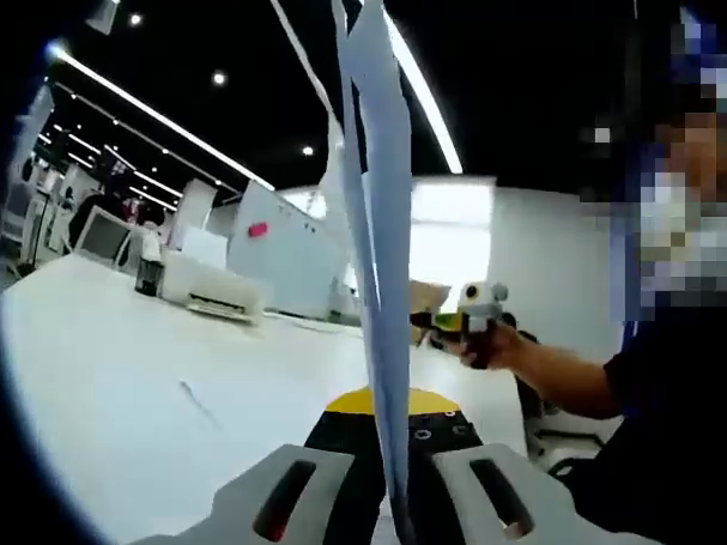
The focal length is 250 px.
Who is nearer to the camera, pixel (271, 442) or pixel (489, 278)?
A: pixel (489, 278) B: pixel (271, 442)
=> B
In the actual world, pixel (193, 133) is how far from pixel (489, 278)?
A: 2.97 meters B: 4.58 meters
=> B
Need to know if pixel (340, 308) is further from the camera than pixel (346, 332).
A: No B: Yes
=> B
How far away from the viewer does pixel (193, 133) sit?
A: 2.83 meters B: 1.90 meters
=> A
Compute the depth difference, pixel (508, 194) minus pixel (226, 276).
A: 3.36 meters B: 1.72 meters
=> B
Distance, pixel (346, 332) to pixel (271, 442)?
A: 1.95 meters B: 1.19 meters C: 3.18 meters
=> B
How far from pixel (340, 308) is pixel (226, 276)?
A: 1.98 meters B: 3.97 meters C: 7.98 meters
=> A
